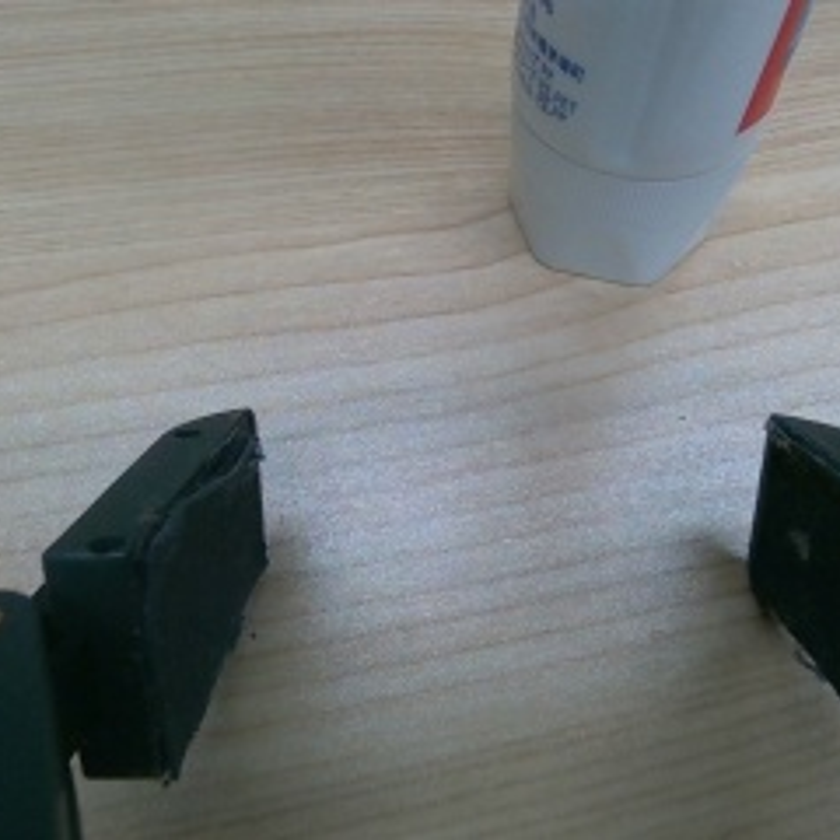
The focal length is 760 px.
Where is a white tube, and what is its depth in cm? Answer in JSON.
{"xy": [645, 75], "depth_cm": 9.3}
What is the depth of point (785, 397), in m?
0.12
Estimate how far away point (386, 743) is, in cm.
9.5
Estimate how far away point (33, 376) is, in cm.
12.0
